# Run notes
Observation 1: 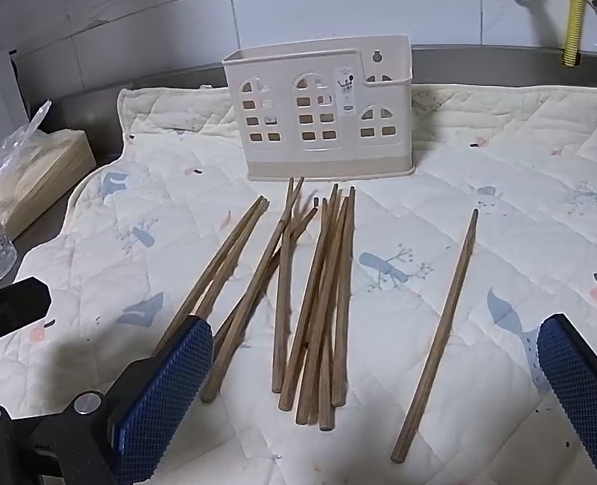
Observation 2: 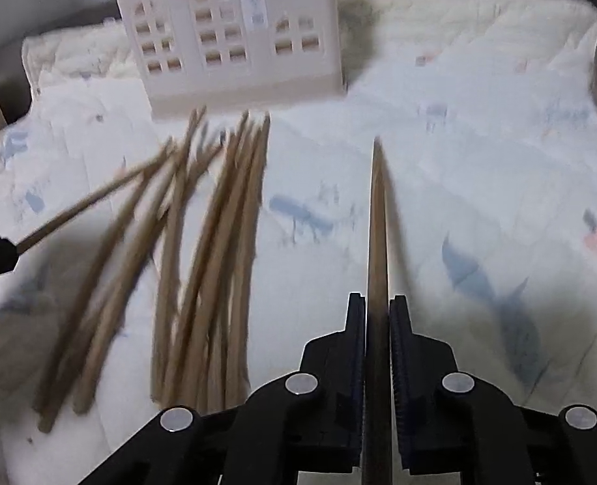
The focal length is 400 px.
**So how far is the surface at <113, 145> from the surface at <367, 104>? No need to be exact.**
About 24 cm.

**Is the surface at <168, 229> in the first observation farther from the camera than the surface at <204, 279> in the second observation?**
Yes.

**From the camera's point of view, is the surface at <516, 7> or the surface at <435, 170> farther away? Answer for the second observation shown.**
The surface at <516, 7>.

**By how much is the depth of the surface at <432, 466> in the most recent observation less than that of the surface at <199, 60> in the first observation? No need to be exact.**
47 cm.

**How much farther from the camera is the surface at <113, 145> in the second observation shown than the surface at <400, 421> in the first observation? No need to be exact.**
14 cm.

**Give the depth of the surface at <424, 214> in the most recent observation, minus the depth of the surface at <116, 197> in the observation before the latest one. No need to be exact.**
-27 cm.

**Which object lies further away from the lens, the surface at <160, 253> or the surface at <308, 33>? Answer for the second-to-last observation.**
The surface at <308, 33>.

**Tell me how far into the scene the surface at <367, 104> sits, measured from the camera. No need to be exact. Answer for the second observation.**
About 32 cm.

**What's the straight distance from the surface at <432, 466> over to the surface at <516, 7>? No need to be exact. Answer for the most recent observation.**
About 44 cm.

